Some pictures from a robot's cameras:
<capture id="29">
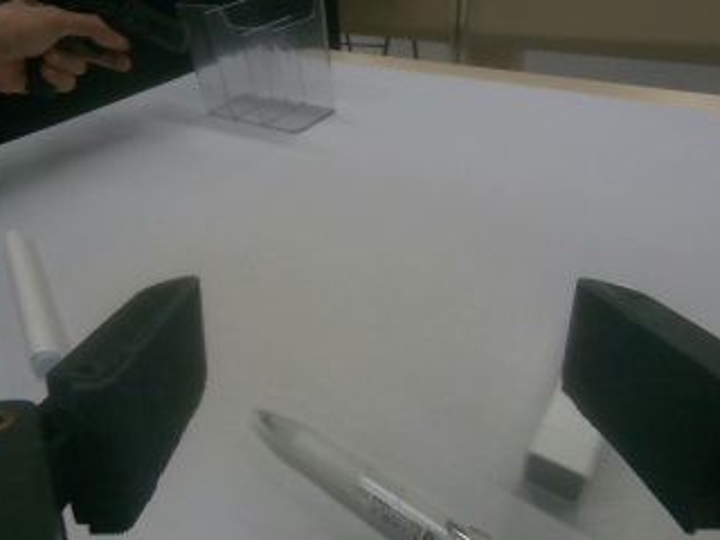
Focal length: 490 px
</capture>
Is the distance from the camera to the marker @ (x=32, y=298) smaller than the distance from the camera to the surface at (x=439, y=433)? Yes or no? no
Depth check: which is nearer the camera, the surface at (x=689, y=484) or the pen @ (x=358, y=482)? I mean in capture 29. surface at (x=689, y=484)
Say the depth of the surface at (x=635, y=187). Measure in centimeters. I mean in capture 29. 31.3
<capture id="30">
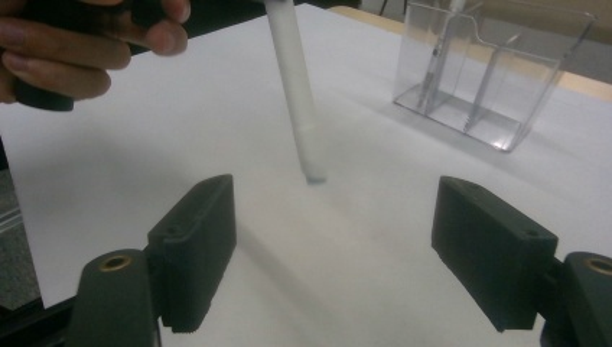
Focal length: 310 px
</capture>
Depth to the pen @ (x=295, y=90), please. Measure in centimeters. 14.6
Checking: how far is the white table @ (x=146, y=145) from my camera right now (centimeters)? 30.0
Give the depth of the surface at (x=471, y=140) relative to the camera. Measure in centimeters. 29.1
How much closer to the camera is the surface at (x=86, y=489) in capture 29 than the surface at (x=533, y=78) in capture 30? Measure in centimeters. 16.6
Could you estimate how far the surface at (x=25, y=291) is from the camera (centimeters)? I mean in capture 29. 26.9
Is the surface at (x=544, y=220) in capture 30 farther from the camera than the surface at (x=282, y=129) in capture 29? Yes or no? no
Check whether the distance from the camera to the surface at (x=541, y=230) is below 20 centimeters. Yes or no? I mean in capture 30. yes
